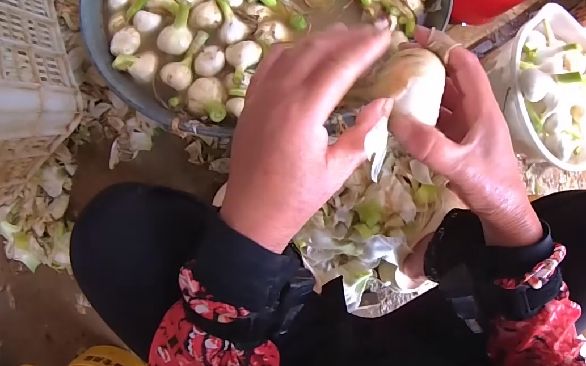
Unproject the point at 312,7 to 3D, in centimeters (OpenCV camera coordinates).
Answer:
(2.3, -27.6, 49.7)

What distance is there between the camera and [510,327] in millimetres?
239

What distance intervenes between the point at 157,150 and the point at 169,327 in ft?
1.566

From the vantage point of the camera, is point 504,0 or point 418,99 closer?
point 418,99

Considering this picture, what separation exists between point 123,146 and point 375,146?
1.920 ft

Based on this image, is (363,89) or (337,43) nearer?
(337,43)

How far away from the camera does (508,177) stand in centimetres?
21.7

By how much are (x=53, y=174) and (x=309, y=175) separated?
0.665 metres

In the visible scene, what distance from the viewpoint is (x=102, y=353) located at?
598mm

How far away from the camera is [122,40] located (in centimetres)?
46.6

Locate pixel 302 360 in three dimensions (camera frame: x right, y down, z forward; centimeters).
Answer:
(0.5, 19.0, 34.1)

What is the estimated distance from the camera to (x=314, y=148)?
204 millimetres

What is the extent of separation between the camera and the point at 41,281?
0.619 meters

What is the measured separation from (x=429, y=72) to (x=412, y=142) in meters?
0.053

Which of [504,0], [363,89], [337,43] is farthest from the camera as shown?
[504,0]

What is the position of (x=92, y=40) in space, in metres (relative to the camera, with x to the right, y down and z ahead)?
(-0.320, -0.218, 0.445)

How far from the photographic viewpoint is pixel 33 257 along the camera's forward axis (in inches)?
23.21

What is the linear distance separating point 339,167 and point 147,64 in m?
0.408

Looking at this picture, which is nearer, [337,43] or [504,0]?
[337,43]

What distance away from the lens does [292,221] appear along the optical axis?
8.44 inches

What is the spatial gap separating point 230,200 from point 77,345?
75.3 centimetres

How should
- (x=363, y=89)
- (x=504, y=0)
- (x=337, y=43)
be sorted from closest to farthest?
1. (x=337, y=43)
2. (x=363, y=89)
3. (x=504, y=0)

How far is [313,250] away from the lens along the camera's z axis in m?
0.615
